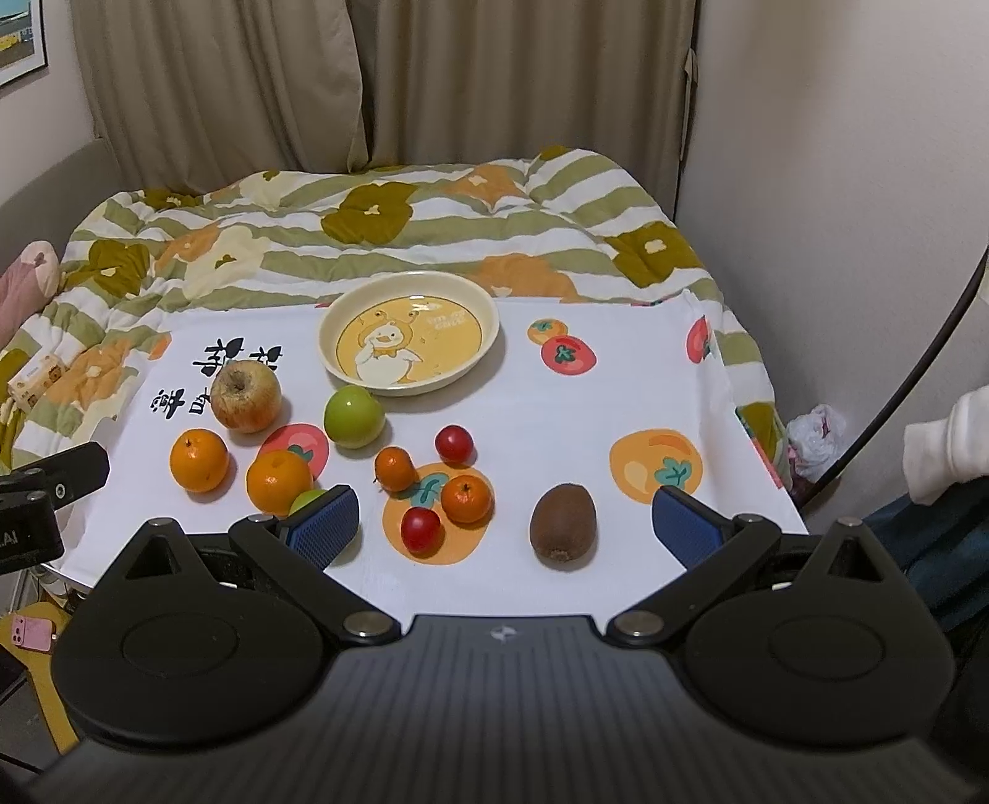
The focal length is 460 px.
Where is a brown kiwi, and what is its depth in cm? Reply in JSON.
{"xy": [562, 523], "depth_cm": 31.9}
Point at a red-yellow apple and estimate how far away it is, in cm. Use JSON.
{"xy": [246, 396], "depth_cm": 37.8}
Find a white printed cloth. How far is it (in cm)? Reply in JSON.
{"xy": [557, 408], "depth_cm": 44.1}
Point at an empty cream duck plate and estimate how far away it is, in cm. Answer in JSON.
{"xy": [409, 331], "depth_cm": 51.2}
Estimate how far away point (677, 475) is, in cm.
38.3
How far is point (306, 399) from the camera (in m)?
0.447
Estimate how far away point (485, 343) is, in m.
0.454
